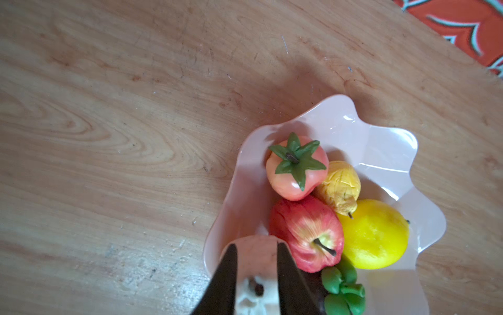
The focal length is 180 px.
Question: After the wrist spins the camera 360 degrees about its viewing axis, where does the pale pink fruit bowl located at (380, 150) appear, right or left?
Answer: Right

Question: Which half of a mirrored copy of this photo contains the lemon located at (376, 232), right or left?
Answer: Left

Question: Cutting the print down the middle and keeping only the left piece, would you still have most of the lemon?
Answer: No

